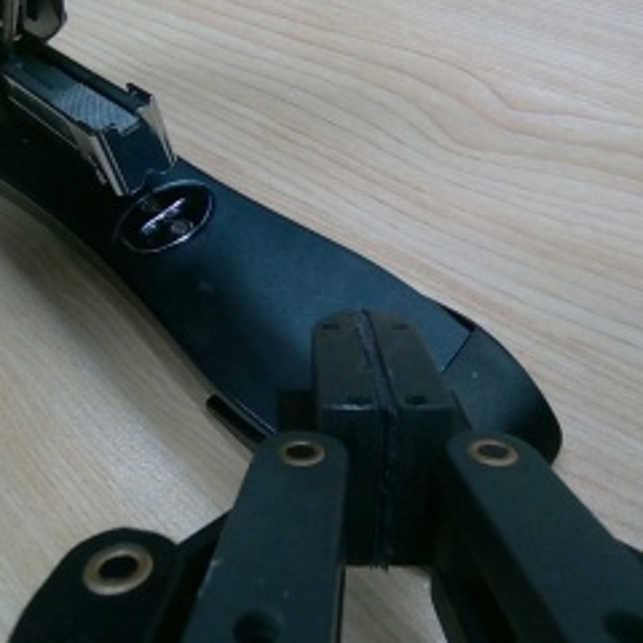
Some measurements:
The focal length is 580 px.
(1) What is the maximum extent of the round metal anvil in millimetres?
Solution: 26 mm
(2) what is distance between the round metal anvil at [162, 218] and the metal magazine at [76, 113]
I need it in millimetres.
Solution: 32 mm
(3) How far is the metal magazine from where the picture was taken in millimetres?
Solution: 140 mm
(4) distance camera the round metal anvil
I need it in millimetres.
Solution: 154 mm
